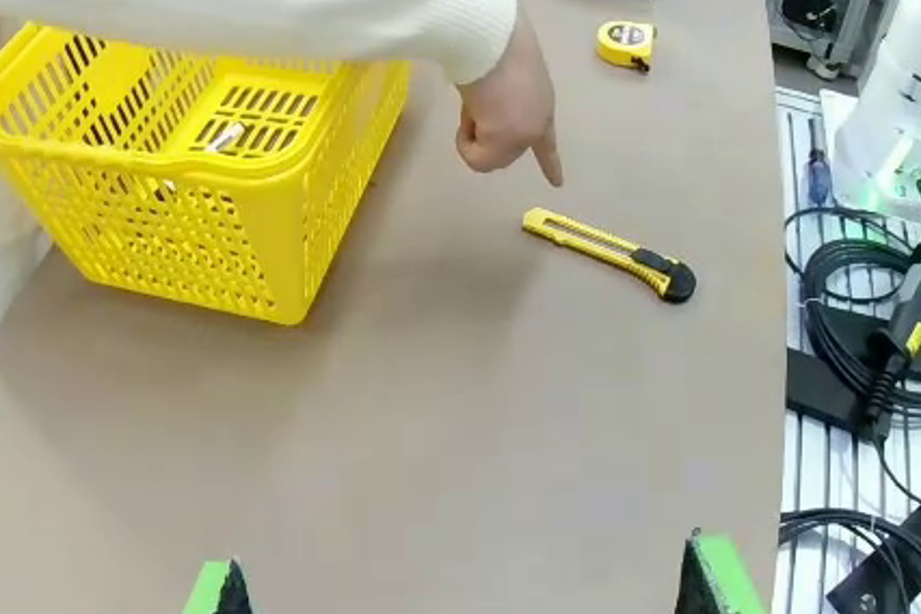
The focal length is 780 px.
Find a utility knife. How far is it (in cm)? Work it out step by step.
Pixel: (610, 254)
Opposite edges: (531, 210), (693, 292)
Apparent span = √((693 - 531)² + (292 - 210)²) = 182 px
Real span ≈ 14.3 cm
Distance from the camera = focal length · real span / apparent span = 780 · 14.3 / 182 = 61.3 cm
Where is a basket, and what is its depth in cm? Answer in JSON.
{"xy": [184, 169], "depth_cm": 39.0}
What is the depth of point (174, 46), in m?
0.388
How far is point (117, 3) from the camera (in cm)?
35.7
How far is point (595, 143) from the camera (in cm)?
67.9
